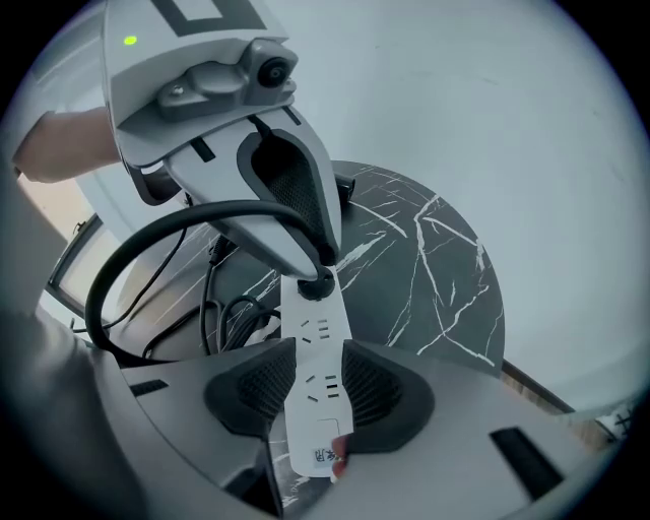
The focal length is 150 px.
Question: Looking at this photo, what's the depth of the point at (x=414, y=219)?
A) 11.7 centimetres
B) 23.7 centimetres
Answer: B

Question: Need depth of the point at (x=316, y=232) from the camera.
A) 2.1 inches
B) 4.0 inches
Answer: B

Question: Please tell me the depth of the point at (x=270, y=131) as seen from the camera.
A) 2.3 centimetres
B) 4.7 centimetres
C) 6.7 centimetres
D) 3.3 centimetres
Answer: C

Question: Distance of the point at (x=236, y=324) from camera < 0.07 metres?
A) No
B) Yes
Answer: A

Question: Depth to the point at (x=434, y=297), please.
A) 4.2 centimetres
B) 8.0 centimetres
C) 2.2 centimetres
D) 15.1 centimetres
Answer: D

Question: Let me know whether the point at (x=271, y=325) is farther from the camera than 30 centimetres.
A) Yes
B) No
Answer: B

